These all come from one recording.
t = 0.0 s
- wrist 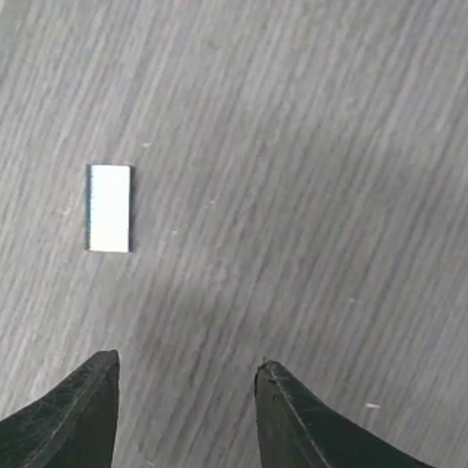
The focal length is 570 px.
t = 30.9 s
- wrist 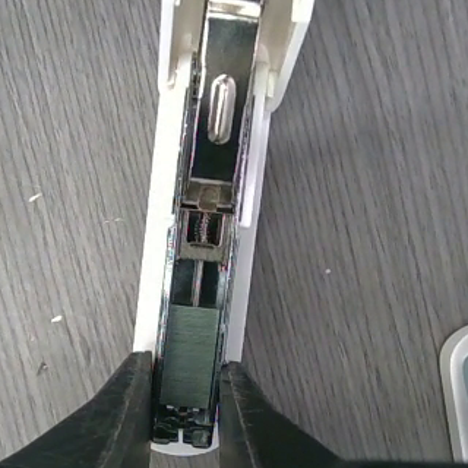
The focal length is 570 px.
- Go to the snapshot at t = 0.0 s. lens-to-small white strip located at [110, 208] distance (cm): 16.8
